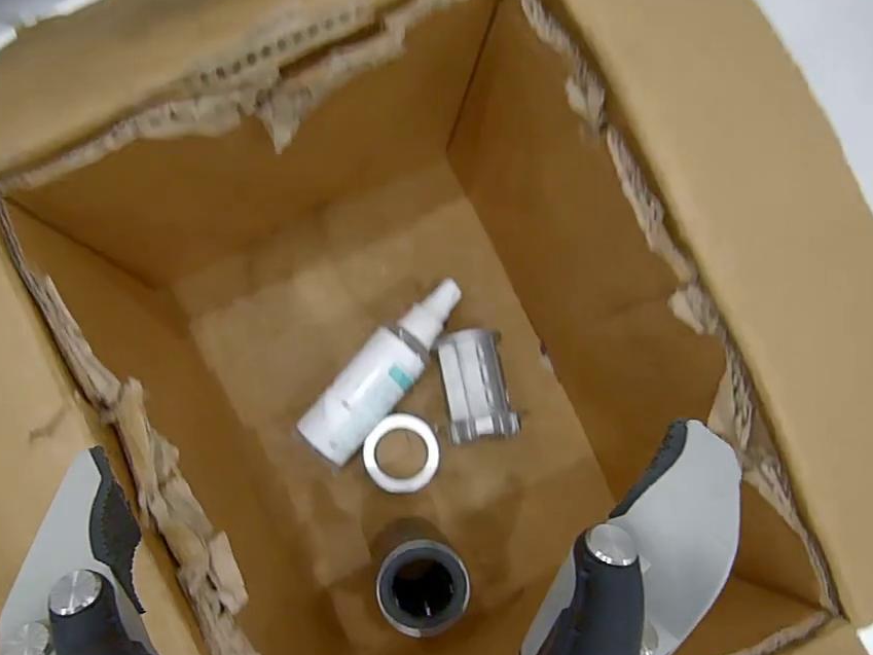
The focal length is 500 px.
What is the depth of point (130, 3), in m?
0.21
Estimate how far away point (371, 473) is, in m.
0.33
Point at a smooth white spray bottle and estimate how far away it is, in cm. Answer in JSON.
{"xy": [373, 378], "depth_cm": 30.3}
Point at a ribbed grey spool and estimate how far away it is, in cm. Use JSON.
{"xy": [481, 388], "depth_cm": 29.7}
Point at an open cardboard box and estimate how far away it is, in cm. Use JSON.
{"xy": [332, 212], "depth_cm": 33.4}
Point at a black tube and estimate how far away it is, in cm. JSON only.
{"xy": [424, 587], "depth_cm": 29.0}
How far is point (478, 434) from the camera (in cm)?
30.0
